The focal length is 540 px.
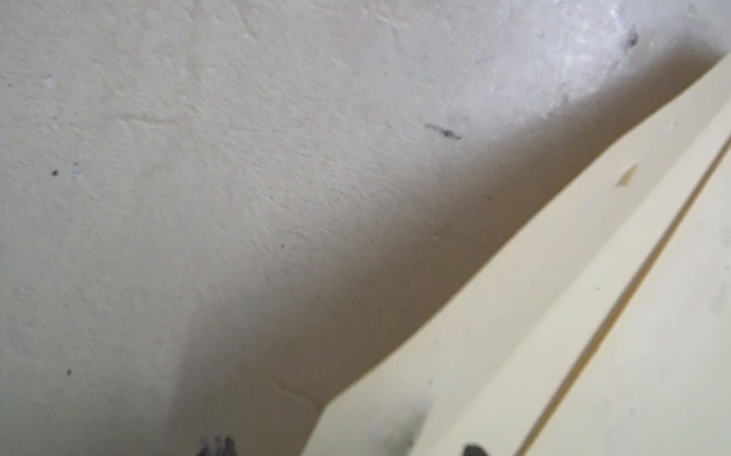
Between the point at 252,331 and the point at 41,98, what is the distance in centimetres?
6.2

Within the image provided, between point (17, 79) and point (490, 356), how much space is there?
0.366ft

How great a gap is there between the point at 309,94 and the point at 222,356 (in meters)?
0.057

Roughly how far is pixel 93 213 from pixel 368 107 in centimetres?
6.1

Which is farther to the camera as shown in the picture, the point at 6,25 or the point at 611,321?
the point at 611,321

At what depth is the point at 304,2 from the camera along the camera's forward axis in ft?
0.356

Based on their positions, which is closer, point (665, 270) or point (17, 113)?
point (17, 113)

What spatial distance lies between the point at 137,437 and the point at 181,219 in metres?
0.046

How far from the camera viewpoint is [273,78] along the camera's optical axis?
0.111 m

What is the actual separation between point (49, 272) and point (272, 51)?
0.063 m

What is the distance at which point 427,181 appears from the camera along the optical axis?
12.0cm

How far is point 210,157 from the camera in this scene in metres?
0.112

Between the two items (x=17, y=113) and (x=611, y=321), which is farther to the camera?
(x=611, y=321)

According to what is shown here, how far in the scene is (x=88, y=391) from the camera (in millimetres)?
118

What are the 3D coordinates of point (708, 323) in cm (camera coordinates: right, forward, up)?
(8.1, 13.6, -2.0)

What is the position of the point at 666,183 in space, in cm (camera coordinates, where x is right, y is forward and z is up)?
(6.7, 12.5, 1.0)

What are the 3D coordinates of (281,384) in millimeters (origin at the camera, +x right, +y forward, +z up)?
(-19, 125, -32)

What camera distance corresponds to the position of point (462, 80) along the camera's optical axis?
11.7cm

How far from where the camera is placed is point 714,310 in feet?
0.444

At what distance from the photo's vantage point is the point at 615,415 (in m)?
0.136

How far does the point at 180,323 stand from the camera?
118 mm
